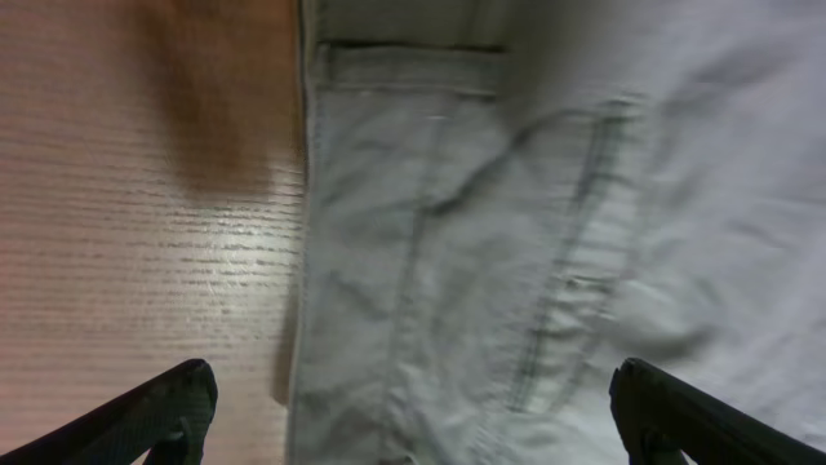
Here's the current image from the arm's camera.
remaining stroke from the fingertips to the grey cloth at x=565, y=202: 8.8 cm
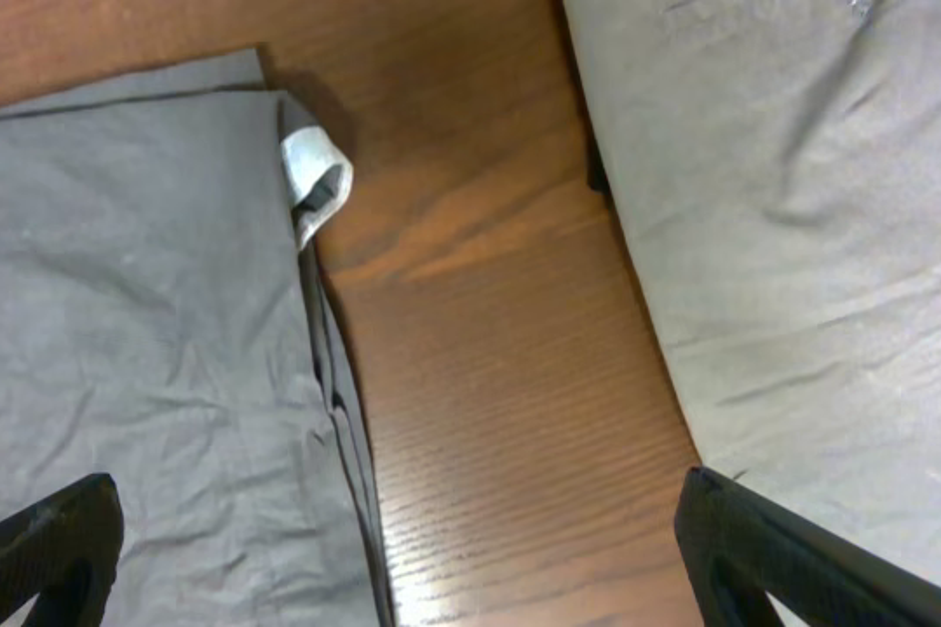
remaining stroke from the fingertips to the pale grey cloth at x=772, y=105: 17.1 cm
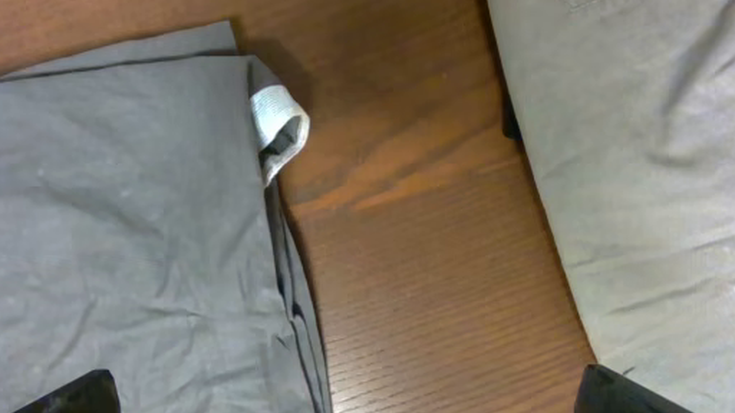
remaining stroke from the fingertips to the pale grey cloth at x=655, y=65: 17.1 cm
